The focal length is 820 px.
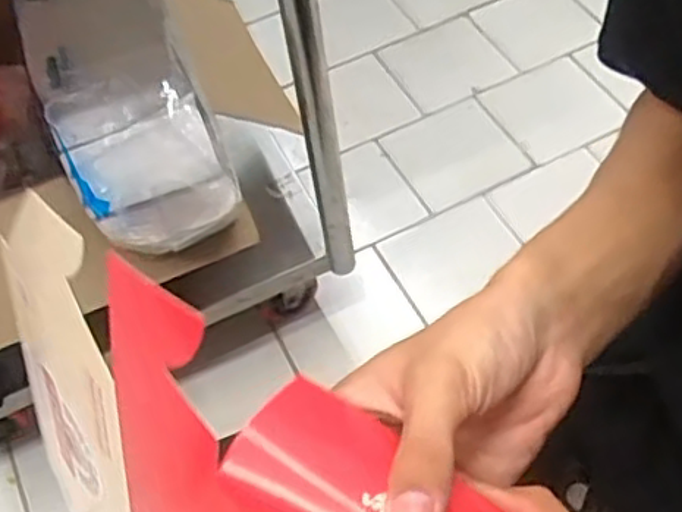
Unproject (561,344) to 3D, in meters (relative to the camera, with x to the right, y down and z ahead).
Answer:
(0.091, 0.036, 0.335)

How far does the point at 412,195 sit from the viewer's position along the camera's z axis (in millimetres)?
1341

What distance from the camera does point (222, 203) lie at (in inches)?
33.19

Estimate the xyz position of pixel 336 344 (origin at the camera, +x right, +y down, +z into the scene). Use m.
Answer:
(-0.005, 0.132, 1.224)

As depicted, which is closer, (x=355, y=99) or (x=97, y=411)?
(x=97, y=411)

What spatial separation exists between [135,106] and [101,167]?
0.075 m

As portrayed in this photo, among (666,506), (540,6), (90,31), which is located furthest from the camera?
(540,6)

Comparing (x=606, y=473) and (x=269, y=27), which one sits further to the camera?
(x=269, y=27)

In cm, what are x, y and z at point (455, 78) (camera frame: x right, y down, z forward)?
(20.9, -32.0, 149.1)

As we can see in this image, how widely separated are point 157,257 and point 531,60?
88.4cm

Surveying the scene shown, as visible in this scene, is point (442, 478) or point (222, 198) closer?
point (442, 478)

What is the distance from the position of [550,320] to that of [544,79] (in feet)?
3.982

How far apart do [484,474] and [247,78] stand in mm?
967

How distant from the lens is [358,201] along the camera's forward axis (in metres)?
1.344

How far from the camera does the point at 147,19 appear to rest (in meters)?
0.924

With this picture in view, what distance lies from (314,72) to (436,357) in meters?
0.645

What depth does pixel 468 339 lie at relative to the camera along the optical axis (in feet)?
0.997

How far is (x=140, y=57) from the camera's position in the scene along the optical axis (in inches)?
32.84

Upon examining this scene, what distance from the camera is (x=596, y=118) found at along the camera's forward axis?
4.523 feet

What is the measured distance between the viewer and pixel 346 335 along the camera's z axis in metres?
1.228

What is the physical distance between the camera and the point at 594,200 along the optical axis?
40.3 cm

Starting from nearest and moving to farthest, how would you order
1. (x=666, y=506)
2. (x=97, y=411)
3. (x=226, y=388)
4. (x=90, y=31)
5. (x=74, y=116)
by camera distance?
(x=97, y=411) → (x=666, y=506) → (x=74, y=116) → (x=90, y=31) → (x=226, y=388)

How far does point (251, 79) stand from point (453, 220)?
38.1cm
